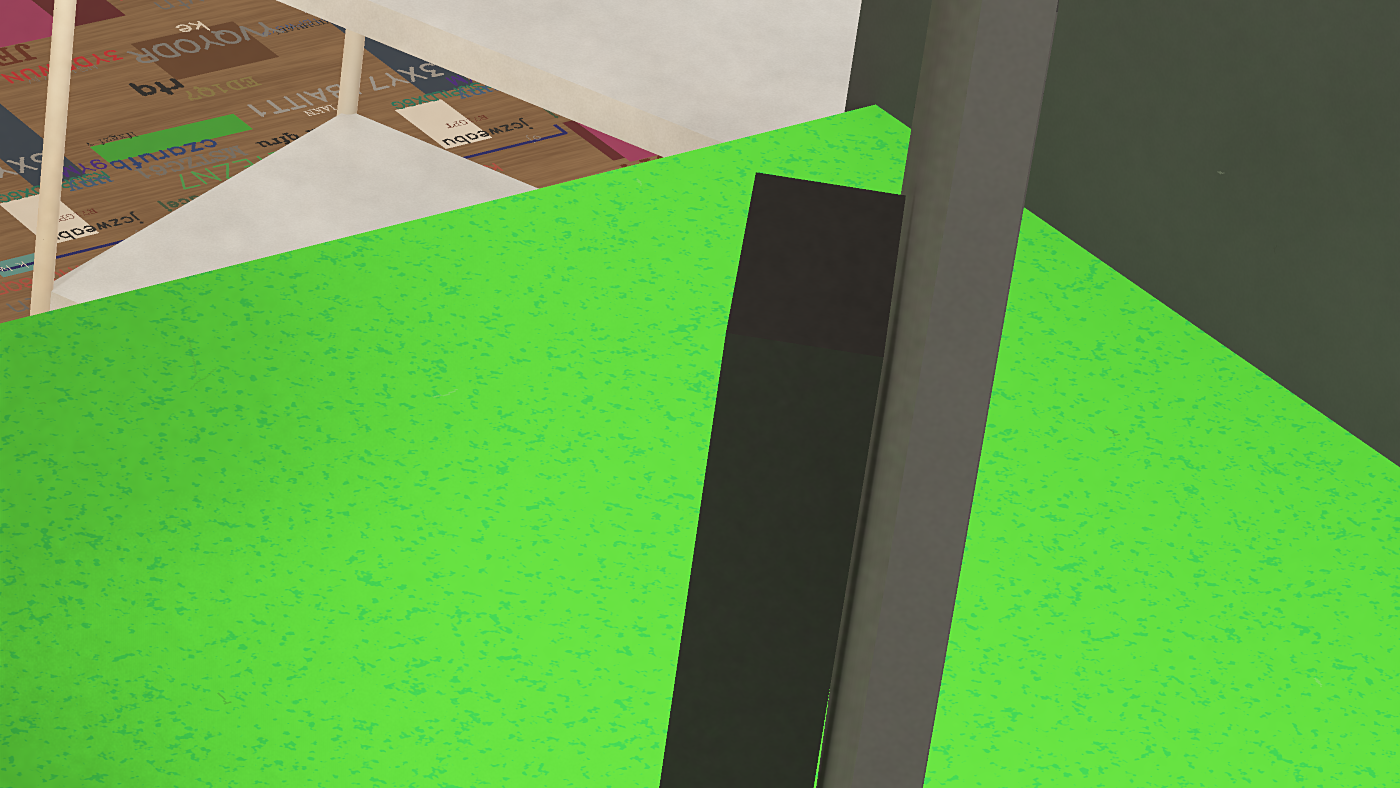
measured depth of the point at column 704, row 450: 144 cm
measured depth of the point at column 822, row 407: 93 cm
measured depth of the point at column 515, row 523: 140 cm
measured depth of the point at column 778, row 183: 97 cm
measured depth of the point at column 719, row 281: 152 cm
